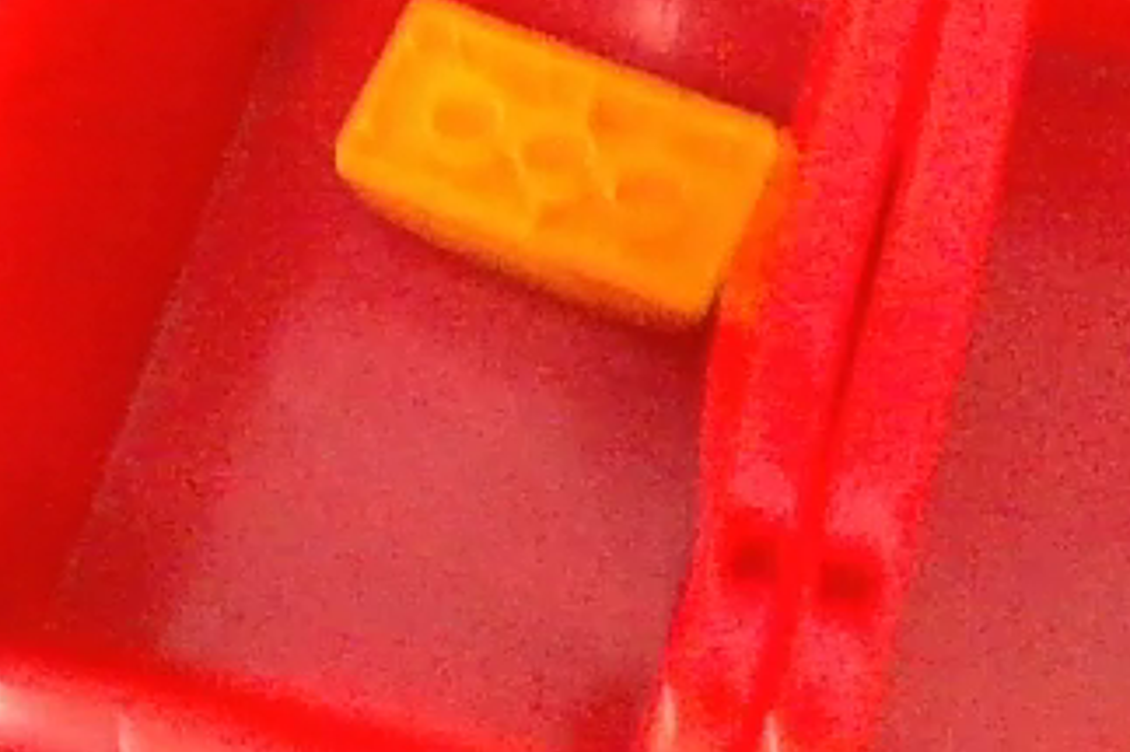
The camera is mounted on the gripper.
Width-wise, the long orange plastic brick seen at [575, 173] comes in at 3.7 cm.
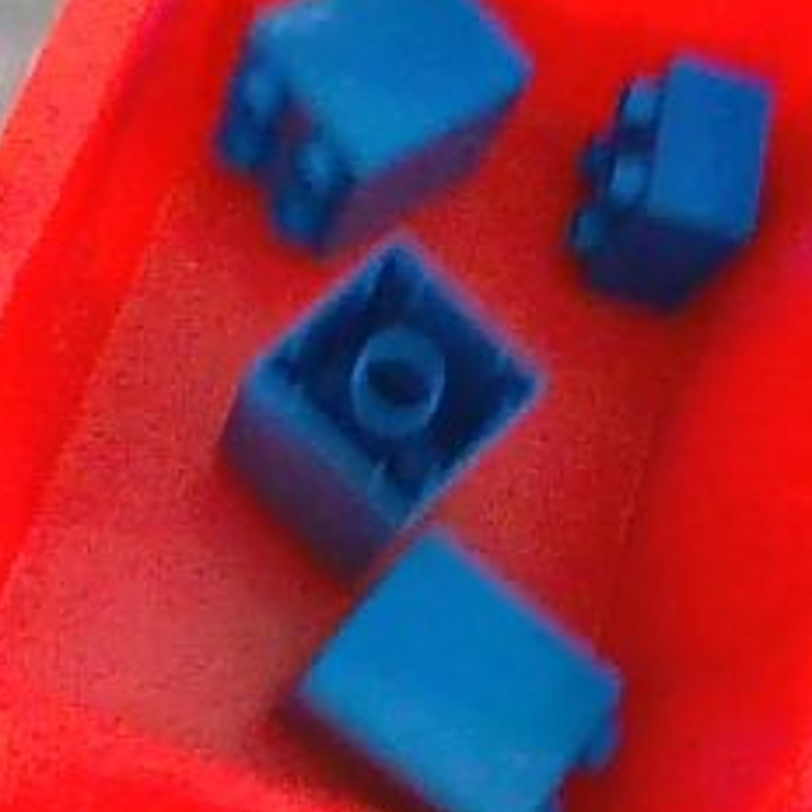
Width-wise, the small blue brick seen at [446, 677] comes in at 3.8 cm.
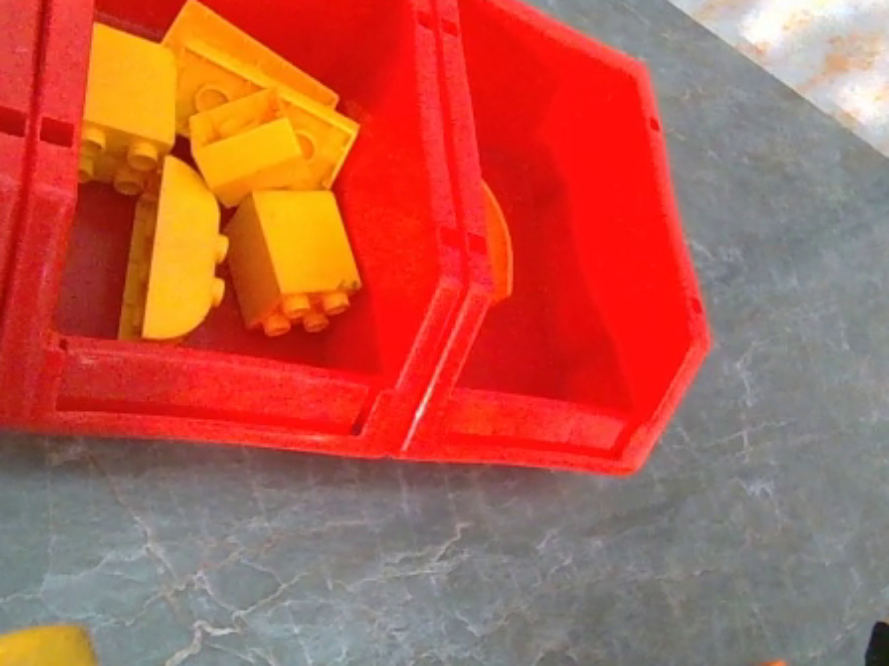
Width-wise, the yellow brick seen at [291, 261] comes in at 4.2 cm.
